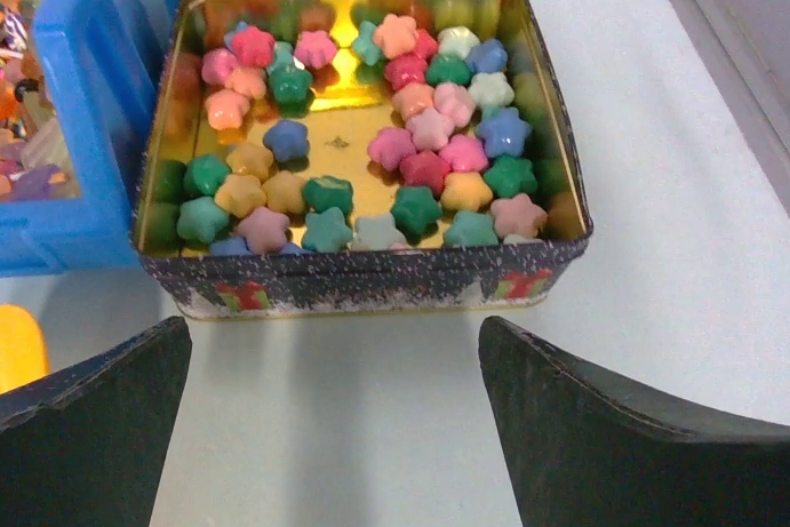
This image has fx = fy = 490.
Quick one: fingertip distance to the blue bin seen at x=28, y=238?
approx. 12.7 centimeters
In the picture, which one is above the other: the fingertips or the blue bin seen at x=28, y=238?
the blue bin seen at x=28, y=238
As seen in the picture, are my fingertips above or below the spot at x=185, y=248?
below
